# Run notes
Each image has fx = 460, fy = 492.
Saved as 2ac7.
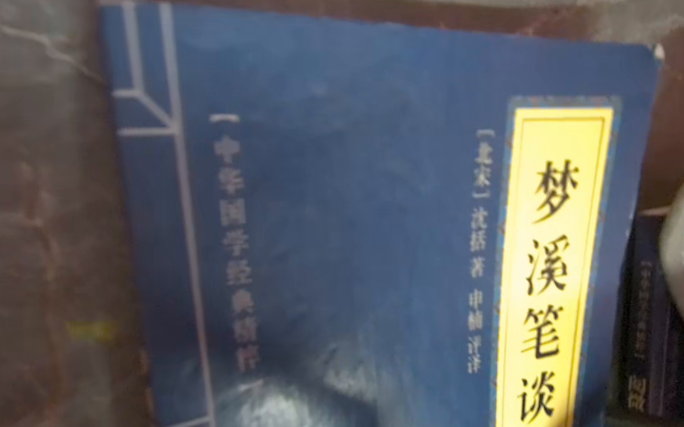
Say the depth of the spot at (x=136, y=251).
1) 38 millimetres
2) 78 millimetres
2
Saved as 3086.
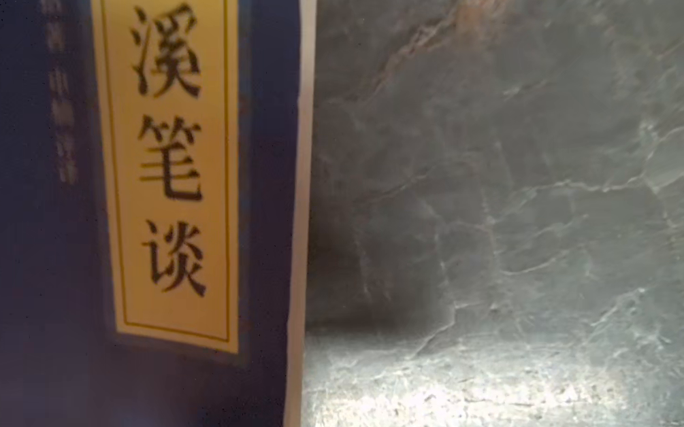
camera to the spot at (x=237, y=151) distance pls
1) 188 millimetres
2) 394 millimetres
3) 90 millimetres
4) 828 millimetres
3
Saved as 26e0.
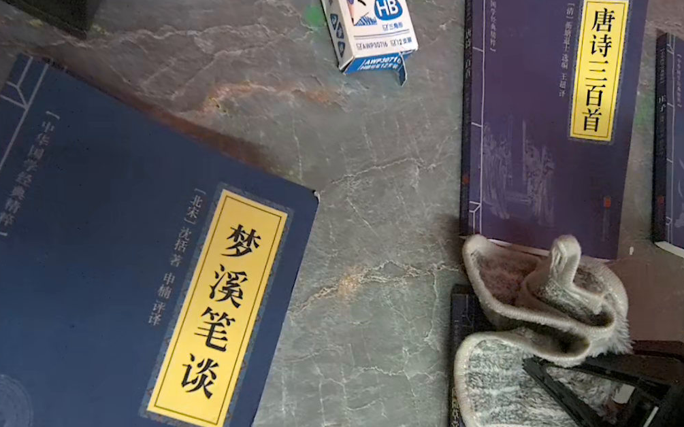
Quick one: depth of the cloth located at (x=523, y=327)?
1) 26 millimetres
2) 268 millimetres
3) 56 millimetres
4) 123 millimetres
2
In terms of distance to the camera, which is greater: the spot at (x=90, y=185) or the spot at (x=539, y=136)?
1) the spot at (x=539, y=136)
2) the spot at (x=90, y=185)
1
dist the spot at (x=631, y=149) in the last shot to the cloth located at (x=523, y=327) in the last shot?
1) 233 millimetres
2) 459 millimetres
1
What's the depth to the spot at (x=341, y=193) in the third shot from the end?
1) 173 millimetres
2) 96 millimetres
2
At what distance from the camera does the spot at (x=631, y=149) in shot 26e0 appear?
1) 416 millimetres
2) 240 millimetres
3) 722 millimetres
1
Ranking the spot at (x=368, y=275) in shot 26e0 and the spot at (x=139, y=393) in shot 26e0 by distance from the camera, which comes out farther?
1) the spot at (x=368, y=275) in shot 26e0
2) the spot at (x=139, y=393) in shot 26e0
1
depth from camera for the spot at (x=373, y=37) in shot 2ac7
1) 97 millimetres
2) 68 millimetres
1
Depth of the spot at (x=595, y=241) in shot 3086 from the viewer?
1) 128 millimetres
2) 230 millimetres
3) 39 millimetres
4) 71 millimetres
1
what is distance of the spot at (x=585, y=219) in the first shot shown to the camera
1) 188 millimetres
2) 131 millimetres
2
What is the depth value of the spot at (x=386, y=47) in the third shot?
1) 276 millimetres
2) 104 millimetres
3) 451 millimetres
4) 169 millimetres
1
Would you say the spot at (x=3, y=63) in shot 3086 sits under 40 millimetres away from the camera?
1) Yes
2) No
2
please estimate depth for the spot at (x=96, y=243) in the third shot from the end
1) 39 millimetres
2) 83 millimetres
2
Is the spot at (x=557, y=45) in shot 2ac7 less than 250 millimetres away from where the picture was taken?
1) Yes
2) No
1
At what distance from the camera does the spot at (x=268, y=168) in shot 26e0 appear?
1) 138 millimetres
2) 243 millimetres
2
